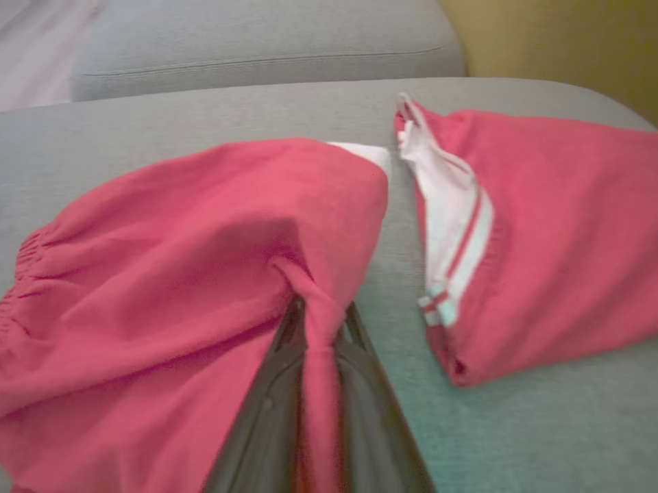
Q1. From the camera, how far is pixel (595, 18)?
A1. 0.37 meters

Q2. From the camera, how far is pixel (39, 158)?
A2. 0.24 meters

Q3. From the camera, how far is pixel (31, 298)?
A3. 0.12 meters

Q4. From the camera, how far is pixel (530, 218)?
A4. 0.17 meters

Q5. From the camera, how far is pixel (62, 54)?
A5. 1.26 meters

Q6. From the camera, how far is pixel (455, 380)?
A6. 0.14 meters

